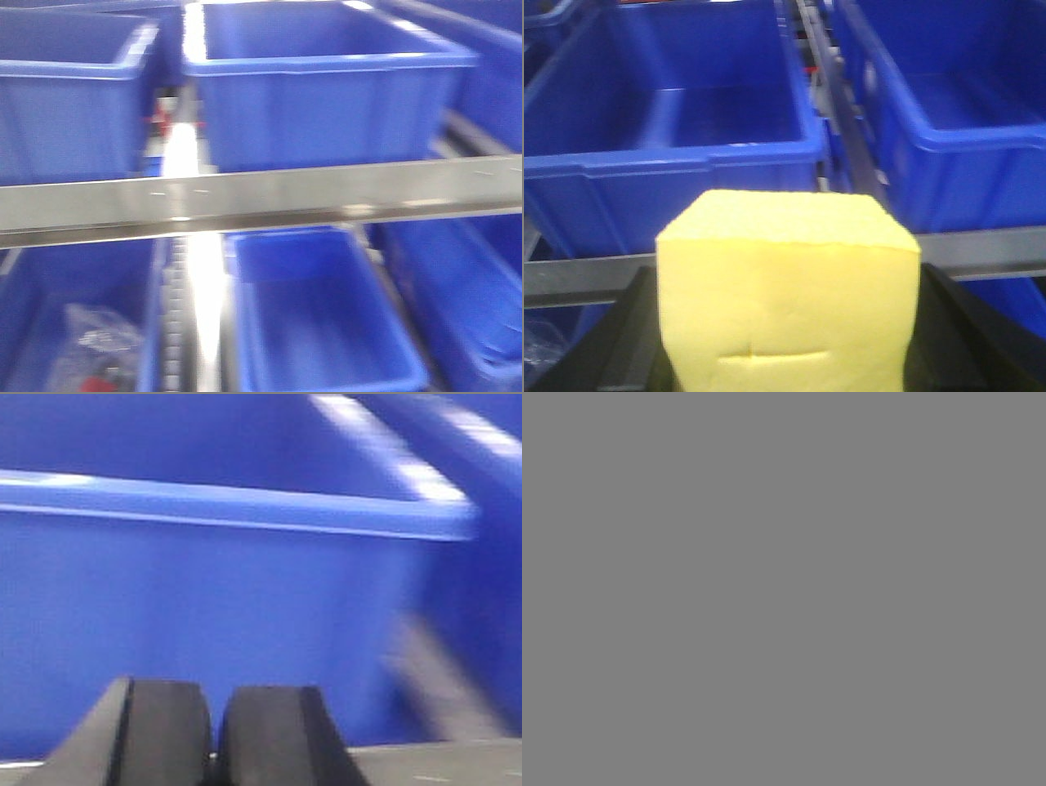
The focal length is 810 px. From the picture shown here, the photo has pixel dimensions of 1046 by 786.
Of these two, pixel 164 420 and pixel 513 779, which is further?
pixel 164 420

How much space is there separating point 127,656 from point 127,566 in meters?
0.053

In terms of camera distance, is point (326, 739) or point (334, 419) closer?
point (326, 739)

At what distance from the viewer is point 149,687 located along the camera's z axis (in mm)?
116

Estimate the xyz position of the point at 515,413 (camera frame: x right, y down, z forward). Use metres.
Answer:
(0.323, -0.226, 1.059)

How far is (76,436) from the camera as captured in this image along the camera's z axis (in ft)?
2.260

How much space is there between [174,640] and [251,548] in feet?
0.213

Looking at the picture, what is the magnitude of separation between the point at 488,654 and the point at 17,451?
40.6 centimetres

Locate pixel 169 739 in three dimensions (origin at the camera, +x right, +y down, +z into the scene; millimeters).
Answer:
(-12, 19, 104)

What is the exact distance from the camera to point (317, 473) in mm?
604

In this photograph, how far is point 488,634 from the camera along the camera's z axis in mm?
539

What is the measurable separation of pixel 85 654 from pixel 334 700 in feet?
0.498

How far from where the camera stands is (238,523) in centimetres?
38.6

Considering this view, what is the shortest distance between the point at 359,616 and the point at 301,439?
0.233m

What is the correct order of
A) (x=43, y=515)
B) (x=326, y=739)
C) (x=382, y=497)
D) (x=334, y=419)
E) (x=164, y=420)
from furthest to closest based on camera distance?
1. (x=164, y=420)
2. (x=334, y=419)
3. (x=382, y=497)
4. (x=43, y=515)
5. (x=326, y=739)

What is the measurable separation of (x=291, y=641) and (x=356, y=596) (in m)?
0.042

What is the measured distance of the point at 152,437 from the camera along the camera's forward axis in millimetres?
692

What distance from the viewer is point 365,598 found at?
434 mm

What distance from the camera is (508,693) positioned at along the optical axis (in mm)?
530

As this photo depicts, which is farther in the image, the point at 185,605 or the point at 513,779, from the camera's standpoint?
the point at 513,779

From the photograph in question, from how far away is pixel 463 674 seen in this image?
1.909ft

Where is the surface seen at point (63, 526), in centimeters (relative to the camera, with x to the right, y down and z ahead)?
(-9.3, -2.9, 37.7)

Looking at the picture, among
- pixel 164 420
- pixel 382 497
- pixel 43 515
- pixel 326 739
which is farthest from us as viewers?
pixel 164 420
